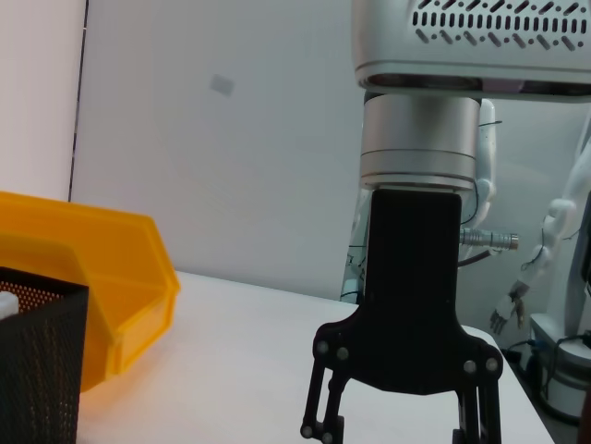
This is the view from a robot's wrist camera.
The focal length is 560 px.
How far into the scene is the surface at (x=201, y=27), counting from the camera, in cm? 74.4 centimeters
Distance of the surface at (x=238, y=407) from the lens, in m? 0.437 meters
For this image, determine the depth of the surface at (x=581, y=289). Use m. 2.452 meters
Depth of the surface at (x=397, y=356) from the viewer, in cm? 23.2 centimeters
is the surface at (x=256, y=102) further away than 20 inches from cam Yes
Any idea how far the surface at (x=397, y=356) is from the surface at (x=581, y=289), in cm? 254.1 centimeters
